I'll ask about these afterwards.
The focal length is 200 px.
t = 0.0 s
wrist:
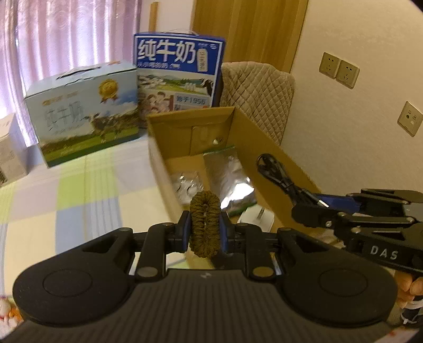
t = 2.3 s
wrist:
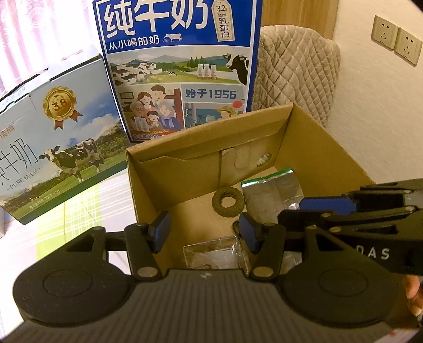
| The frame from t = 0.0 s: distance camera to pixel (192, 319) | 4 centimeters |
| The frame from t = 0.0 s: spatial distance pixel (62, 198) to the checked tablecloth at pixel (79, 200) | 5 centimeters |
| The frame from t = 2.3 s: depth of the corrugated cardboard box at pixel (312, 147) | 23 centimeters |
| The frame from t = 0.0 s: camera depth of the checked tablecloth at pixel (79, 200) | 35 centimeters |
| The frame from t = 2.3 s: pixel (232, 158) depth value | 26 centimeters |
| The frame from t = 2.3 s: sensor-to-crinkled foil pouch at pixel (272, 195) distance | 25 centimeters |
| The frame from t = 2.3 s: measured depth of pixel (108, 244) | 8 centimeters |
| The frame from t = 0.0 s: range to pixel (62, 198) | 34 centimeters |
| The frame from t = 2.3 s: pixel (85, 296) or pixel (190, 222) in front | pixel (85, 296) |
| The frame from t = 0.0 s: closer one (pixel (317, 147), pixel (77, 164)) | pixel (77, 164) |
